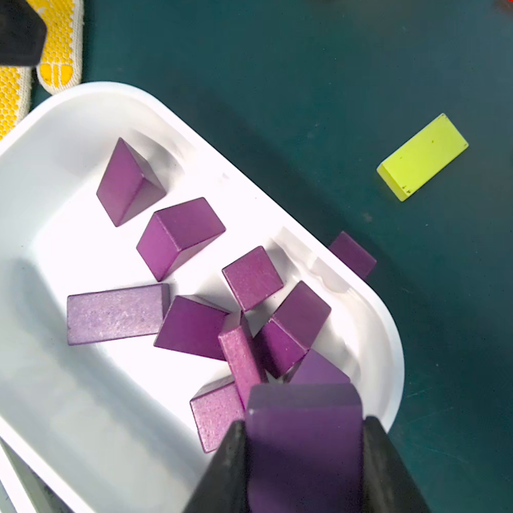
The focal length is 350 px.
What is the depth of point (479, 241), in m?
0.26
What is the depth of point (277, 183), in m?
0.26
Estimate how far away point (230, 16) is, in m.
0.28
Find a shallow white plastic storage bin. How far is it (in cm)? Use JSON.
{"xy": [19, 242], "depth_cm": 23.4}
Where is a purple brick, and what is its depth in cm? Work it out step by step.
Location: (304, 423)
Edges: (248, 460), (362, 460)
Apparent span = 362 − 248 = 114 px
True span ≈ 2.7 cm
Depth = focal length × true span ÷ apparent span = 350 × 2.7 ÷ 114 = 8.3 cm
